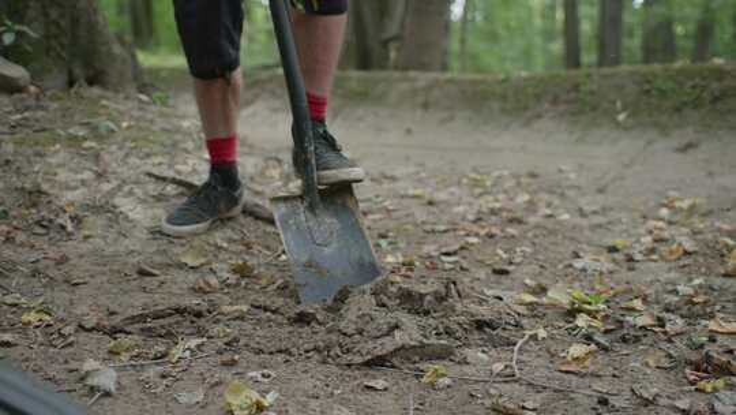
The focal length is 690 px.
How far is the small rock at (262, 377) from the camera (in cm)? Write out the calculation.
Opposite edges: (246, 375), (275, 375)
Real size ≈ 7.4 cm
Size in the image = 275 - 246 = 29 px
Depth = focal length × real size / size in the image = 690 × 7.4 / 29 = 176.1 cm
